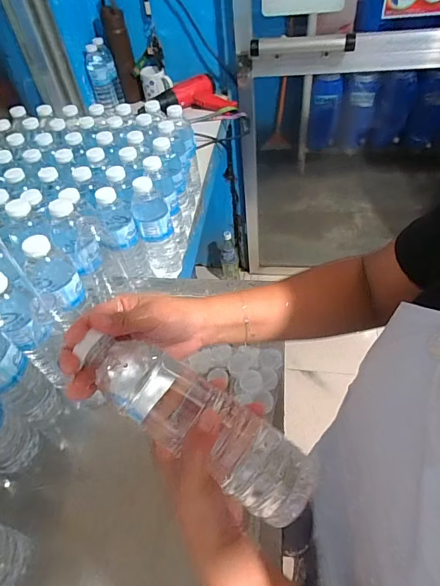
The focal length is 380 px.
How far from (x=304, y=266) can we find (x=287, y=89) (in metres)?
1.040

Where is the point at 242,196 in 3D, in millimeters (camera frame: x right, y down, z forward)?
(95, -405, 1569)

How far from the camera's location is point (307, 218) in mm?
2109

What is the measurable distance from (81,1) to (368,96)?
1.511m

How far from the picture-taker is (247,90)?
118.5 cm

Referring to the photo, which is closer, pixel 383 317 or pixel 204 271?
pixel 383 317

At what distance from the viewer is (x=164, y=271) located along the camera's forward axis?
724 millimetres

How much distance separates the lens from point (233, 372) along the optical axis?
0.542 meters

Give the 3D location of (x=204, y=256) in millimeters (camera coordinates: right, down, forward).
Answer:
(-74, -186, 1869)

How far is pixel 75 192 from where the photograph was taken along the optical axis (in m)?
0.615

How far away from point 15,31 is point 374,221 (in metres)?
1.804

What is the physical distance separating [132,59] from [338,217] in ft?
4.548

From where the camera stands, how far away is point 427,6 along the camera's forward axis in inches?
39.06

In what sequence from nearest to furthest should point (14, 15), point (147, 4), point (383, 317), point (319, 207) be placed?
1. point (383, 317)
2. point (14, 15)
3. point (147, 4)
4. point (319, 207)

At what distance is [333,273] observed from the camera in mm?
424

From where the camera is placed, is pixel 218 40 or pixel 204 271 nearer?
pixel 218 40

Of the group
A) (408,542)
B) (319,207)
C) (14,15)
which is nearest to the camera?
(408,542)

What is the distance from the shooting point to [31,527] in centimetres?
54.0

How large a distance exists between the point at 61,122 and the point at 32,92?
0.551 metres

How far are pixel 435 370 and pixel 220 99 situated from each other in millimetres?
1155

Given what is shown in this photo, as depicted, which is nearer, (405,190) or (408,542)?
(408,542)

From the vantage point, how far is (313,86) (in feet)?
6.418

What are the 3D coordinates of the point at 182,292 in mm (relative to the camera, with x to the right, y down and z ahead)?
(-66, -3, 668)
